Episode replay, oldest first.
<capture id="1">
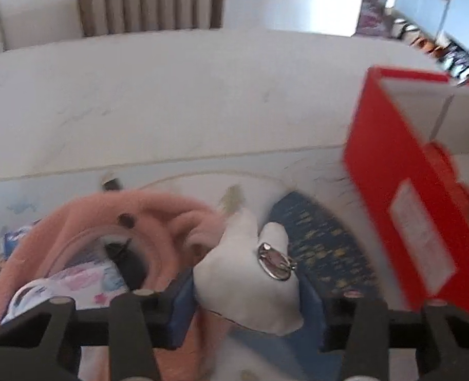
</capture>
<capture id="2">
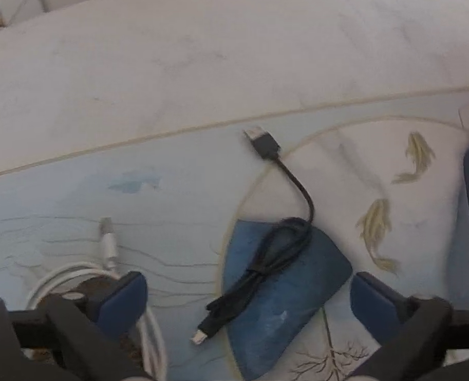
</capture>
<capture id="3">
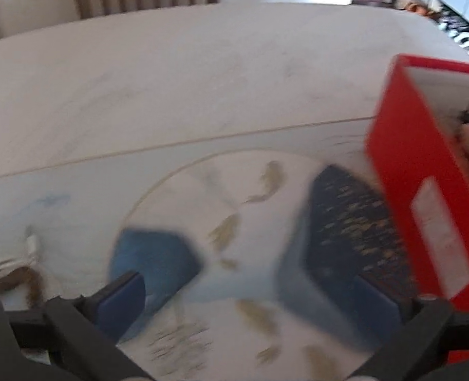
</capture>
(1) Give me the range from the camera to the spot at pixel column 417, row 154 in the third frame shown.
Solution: 10 in
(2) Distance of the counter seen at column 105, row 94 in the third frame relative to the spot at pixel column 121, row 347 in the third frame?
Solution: 11 in
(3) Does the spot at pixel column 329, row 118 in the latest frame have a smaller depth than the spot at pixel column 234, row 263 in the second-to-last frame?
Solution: No
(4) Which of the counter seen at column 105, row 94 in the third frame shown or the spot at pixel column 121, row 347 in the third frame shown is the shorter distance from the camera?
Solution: The spot at pixel column 121, row 347 in the third frame shown
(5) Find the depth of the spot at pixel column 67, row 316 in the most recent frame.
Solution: 3 in
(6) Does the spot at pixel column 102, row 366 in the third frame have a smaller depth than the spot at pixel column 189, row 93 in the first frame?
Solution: Yes
